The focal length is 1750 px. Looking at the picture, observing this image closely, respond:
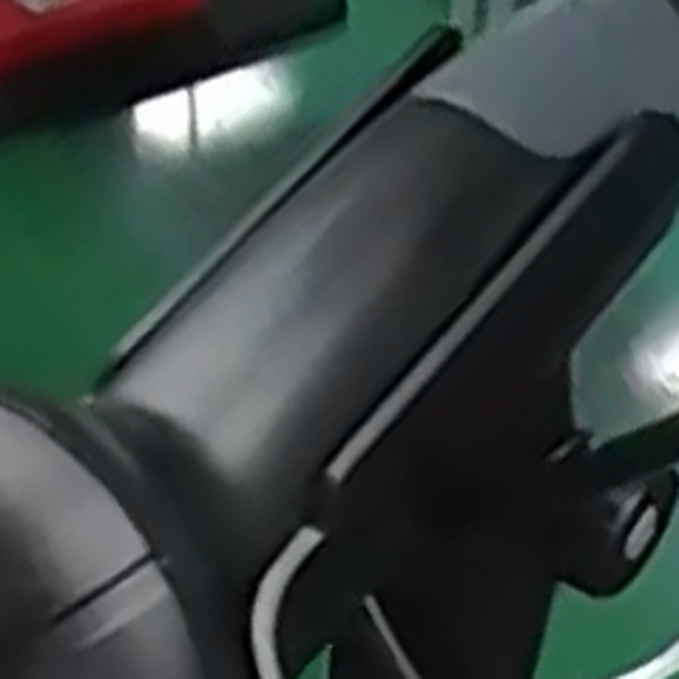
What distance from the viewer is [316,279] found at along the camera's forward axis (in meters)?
0.19

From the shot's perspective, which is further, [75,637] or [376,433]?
[376,433]

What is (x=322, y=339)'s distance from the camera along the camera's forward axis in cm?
19.0

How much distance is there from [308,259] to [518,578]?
7.9 centimetres

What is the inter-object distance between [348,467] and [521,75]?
0.06 meters

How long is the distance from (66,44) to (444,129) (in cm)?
59.9

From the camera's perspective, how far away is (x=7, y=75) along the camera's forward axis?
0.76 m

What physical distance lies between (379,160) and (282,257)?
0.02 m

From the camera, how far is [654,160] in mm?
214

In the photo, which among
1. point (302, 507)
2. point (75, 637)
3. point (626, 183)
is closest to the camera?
point (75, 637)

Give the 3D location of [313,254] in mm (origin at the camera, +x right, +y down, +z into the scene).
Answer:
(-3, -9, 190)

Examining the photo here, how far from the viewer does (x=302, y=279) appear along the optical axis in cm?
18.9

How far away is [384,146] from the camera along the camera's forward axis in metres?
0.20

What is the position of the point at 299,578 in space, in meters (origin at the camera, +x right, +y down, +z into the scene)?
(-0.004, 0.025, 0.180)

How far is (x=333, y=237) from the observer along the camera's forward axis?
192 millimetres

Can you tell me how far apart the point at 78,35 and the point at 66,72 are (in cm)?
3.0

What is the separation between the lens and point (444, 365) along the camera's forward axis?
19.0cm

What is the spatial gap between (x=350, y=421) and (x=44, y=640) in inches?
1.78

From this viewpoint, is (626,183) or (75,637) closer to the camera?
(75,637)

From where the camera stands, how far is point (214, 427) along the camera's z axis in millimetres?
184

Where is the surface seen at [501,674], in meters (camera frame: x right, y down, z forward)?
(0.024, 0.050, 0.262)

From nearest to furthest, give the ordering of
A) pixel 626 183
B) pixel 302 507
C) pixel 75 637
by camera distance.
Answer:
pixel 75 637, pixel 302 507, pixel 626 183
